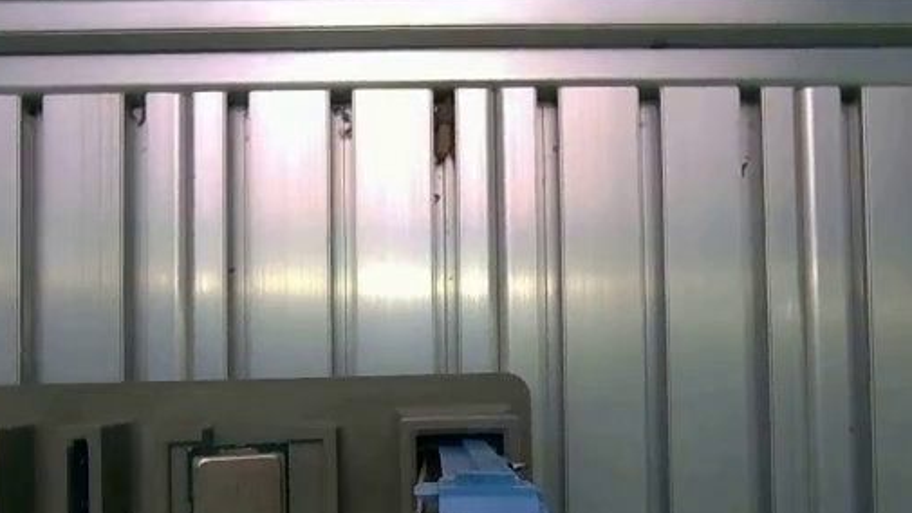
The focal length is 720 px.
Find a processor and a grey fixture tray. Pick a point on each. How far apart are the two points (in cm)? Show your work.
Processor: at (241, 494), depth ≈ 25.6 cm
Grey fixture tray: at (78, 416), depth ≈ 26.4 cm
Gap in the image plane ≈ 6.8 cm
Depth gap = 26.4 - 25.6 = 0.8 cm
Distance = √(gap in the image plane² + depth gap²) = √(6.8² + 0.8²) = 6.8 cm
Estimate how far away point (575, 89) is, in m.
0.279
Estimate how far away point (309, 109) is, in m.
0.278
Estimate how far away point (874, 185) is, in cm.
28.0
